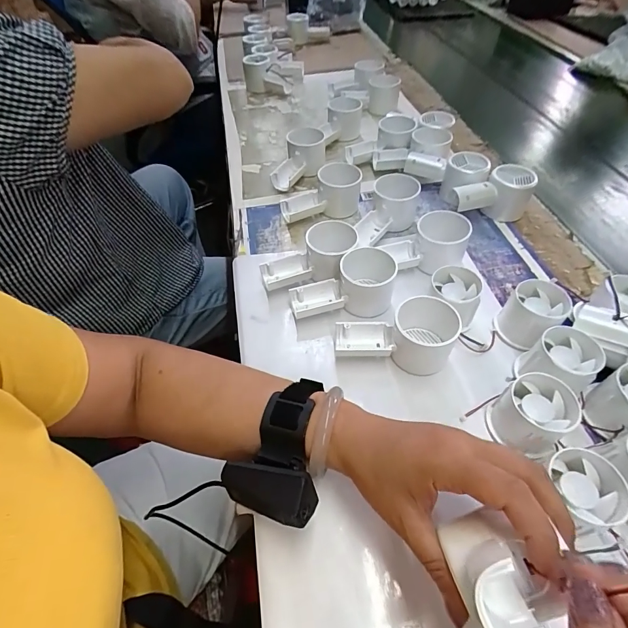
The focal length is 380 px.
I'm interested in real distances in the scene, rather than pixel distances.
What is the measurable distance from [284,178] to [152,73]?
0.676 feet

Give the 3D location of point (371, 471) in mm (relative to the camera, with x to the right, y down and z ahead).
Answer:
(37, 101, 240)

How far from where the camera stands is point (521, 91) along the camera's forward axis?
147.1cm

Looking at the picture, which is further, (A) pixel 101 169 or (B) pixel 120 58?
(A) pixel 101 169

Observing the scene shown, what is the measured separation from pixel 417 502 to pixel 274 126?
2.335 feet

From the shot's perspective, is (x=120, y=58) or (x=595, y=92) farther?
(x=595, y=92)

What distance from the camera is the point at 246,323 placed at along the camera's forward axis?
0.417 meters

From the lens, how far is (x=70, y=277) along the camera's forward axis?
532mm

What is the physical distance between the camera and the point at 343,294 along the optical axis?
1.335 feet

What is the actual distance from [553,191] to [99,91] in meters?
1.485

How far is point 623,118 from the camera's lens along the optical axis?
34.62 inches

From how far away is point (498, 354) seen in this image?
380 millimetres

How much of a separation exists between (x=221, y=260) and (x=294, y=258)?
1.185ft

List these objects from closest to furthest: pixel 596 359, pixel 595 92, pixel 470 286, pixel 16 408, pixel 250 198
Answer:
1. pixel 16 408
2. pixel 596 359
3. pixel 470 286
4. pixel 250 198
5. pixel 595 92

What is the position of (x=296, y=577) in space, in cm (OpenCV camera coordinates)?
(-1.2, 18.4, 26.2)

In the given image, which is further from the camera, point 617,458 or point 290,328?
point 290,328

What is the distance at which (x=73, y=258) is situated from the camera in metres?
0.526

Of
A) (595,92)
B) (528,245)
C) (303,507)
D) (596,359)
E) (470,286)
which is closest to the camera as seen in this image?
(303,507)

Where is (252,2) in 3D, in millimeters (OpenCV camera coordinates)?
(-180, -915, 1101)

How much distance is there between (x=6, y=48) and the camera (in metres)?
0.354

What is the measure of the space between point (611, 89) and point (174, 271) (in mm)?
1049

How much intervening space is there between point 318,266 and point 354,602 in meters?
0.301

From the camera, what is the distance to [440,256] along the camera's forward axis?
44.4cm
